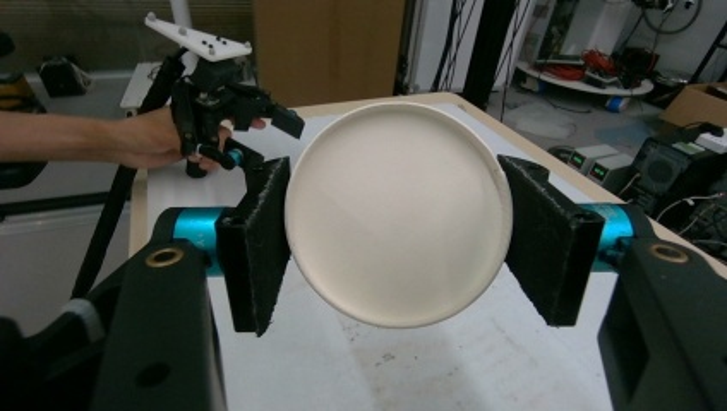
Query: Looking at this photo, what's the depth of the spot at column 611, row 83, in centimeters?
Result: ~256.2 cm
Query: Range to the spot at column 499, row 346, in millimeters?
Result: ~294 mm
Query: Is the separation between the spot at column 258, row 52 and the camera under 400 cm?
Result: Yes
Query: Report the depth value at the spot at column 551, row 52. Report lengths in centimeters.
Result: ~288.9 cm
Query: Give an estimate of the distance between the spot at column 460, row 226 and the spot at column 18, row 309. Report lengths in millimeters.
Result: ~1417 mm
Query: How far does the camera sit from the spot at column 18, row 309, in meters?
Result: ~1.051 m
